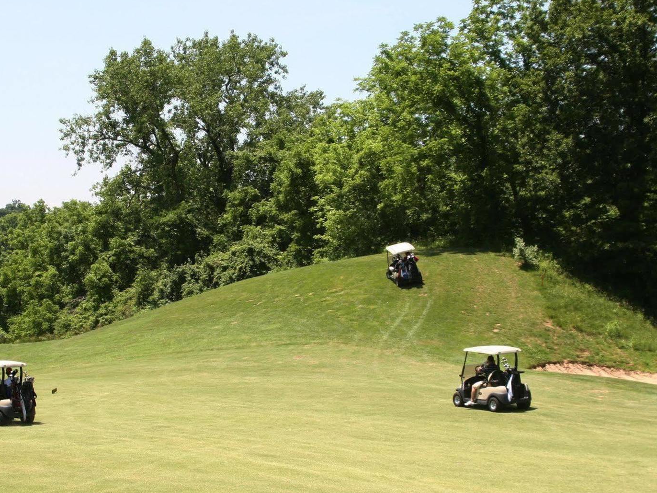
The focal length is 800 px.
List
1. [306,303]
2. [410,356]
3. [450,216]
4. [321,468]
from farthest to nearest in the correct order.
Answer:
1. [450,216]
2. [306,303]
3. [410,356]
4. [321,468]

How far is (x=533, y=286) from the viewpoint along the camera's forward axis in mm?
48612

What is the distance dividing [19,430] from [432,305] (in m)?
28.5

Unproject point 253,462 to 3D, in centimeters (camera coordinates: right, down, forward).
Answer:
(-167, 478, 1748)

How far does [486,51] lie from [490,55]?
406 millimetres

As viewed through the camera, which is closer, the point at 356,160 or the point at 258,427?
the point at 258,427

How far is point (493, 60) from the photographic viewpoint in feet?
190

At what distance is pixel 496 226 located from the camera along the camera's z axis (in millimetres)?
57489

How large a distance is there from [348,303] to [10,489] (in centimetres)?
3405

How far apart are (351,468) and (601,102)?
3957 centimetres

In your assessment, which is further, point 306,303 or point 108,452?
point 306,303

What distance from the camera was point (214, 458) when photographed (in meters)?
17.8

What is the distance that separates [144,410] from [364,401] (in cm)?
763

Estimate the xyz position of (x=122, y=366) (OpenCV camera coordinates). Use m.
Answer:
(-10.33, 6.00, 39.46)

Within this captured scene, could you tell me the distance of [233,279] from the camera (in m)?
72.6

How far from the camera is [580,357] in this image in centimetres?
4056

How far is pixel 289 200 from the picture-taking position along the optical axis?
259 ft

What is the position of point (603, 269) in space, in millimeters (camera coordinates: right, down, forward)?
(17056, 1473, 50351)

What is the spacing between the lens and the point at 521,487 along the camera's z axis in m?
16.0

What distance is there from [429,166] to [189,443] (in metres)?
42.3

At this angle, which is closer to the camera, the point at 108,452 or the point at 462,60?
the point at 108,452

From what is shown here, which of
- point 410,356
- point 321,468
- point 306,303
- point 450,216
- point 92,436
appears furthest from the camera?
point 450,216

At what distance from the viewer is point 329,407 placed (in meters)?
26.7
